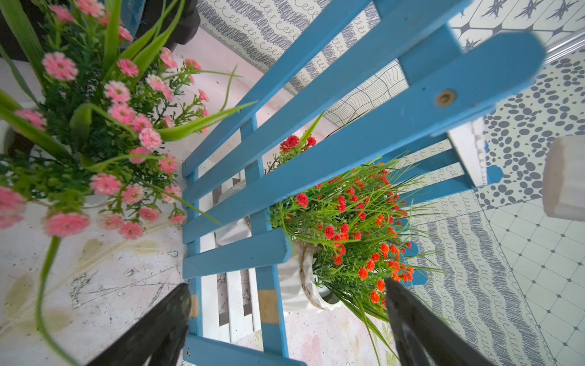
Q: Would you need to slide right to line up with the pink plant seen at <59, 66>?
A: No.
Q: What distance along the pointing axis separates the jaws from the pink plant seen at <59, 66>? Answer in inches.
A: About 1.8 in.
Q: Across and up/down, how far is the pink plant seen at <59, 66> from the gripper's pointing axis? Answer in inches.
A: Left 4.2 in, up 3.5 in.
